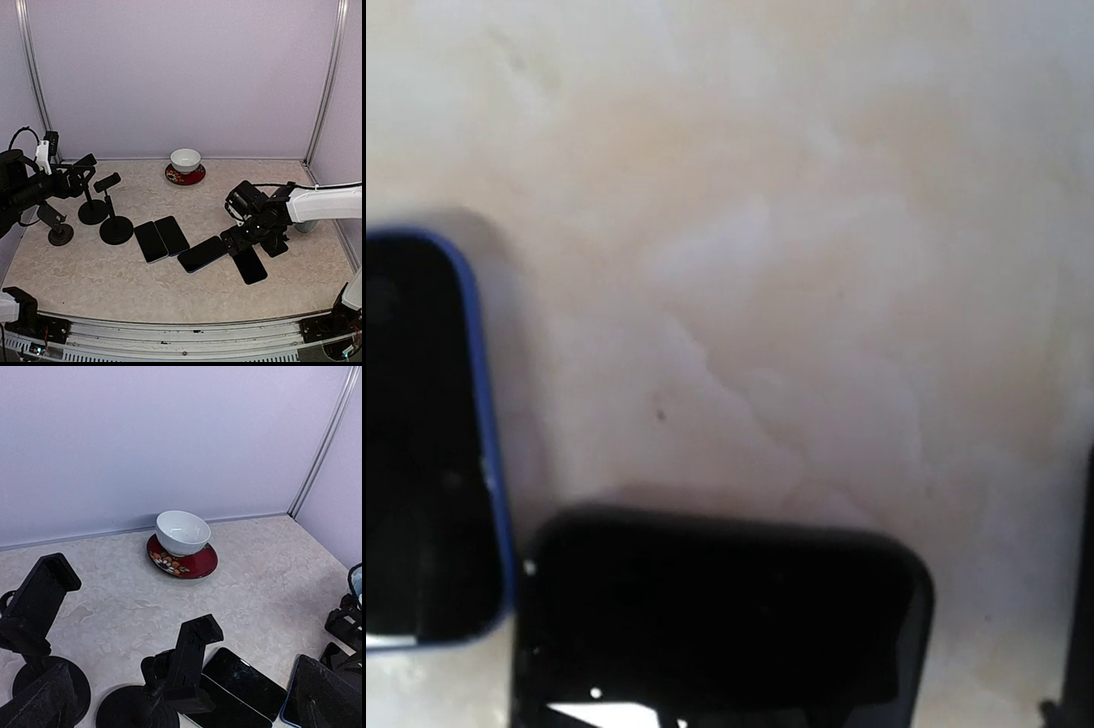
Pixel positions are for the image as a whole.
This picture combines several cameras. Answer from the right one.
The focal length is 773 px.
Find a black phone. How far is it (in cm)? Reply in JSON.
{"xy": [720, 622], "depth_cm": 12.7}
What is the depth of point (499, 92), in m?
0.13
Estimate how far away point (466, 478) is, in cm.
12.4
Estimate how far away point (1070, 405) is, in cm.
13.9
